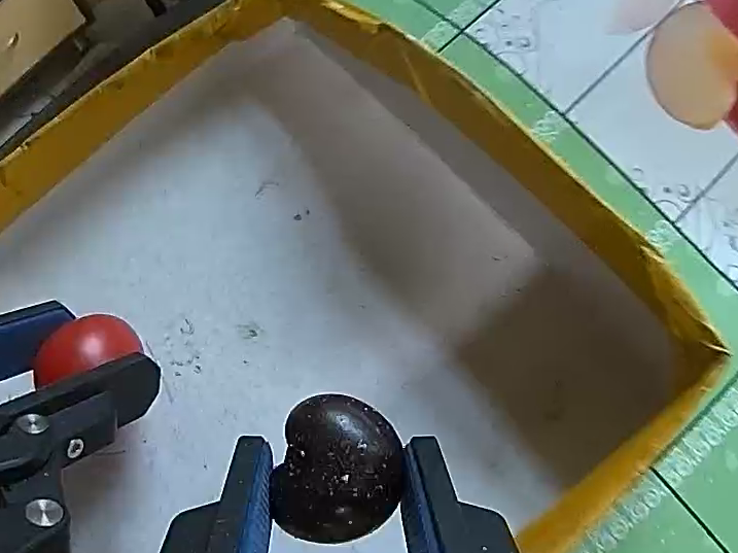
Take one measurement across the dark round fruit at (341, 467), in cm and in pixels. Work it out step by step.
True size ~ 2.8 cm
Opposite edges: (321, 542), (360, 400)
Size in the image = sqrt((360 - 321)**2 + (542 - 400)**2) = 147 px
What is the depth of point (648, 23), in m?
0.180
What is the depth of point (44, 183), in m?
0.210
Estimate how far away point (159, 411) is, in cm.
18.7
